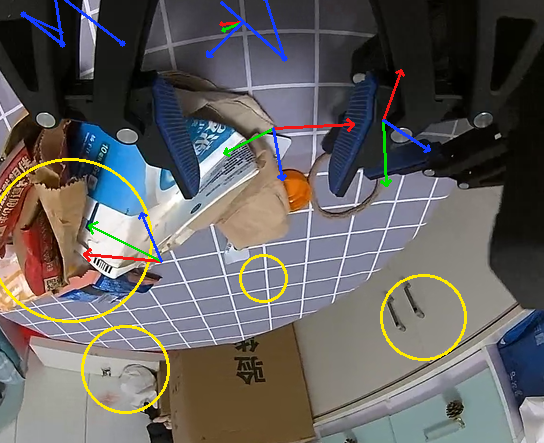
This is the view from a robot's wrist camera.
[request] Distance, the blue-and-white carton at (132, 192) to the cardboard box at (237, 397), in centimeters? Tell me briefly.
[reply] Roughly 87.4 centimetres in a straight line.
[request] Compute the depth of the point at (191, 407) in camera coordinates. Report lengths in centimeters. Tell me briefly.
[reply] 71.7 centimetres from the camera.
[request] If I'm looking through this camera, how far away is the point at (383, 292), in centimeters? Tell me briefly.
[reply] Approximately 78.6 centimetres.
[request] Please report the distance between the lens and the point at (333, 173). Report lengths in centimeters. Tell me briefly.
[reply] It's about 11.0 centimetres away.
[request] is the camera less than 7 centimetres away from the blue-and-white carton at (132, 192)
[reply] Nope.
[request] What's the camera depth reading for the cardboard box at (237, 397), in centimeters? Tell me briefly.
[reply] 79.4 centimetres, roughly.
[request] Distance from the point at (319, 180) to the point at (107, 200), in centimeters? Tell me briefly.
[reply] That's roughly 14.0 centimetres.
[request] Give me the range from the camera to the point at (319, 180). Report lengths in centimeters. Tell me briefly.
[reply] 20.7 centimetres from the camera.
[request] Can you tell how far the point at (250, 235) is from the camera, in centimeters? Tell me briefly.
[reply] 19.8 centimetres from the camera.
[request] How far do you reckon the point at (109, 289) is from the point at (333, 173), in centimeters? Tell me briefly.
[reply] The distance is about 18.0 centimetres.
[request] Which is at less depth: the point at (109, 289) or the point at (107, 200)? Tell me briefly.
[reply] The point at (107, 200), by the look of it.
